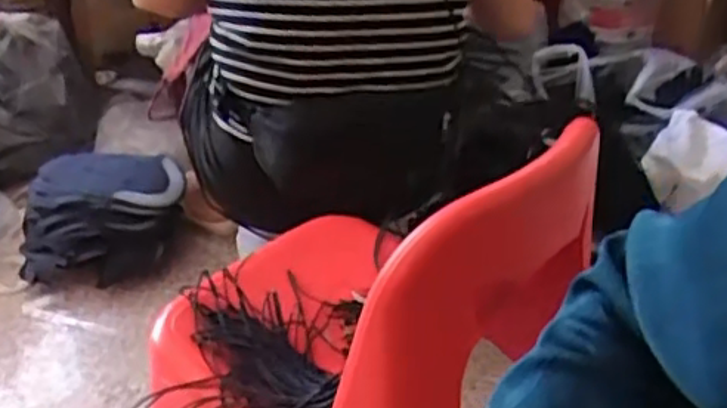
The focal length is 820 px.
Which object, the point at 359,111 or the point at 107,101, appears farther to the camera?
the point at 107,101

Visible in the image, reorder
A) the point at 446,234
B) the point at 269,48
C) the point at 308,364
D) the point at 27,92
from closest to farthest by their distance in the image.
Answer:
the point at 446,234 → the point at 308,364 → the point at 269,48 → the point at 27,92

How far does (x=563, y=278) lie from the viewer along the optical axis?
2.171 feet

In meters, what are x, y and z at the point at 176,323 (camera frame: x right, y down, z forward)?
(-0.191, 0.122, 0.843)

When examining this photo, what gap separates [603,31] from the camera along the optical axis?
2116 mm

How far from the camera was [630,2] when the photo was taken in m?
2.110

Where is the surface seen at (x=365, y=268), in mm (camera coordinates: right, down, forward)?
(3, 76, 969)

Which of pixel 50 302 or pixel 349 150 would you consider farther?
pixel 50 302

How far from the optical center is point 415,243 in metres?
0.545

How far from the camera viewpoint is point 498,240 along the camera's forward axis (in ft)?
1.894

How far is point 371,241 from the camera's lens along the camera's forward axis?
1.003 m

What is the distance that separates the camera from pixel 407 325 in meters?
0.591

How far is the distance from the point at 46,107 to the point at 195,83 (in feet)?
2.559

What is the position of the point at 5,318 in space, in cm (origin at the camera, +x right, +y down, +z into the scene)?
(-58.8, 18.8, 135.3)

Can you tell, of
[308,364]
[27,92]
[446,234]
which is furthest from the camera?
[27,92]

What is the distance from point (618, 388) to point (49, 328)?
1.142 meters

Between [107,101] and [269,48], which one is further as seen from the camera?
[107,101]

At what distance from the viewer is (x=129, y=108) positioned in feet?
6.050

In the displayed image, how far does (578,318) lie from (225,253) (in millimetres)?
1256

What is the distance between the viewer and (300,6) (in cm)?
101.6

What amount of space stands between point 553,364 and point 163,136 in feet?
4.746

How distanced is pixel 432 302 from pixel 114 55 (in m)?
2.010

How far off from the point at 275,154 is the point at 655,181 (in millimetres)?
711
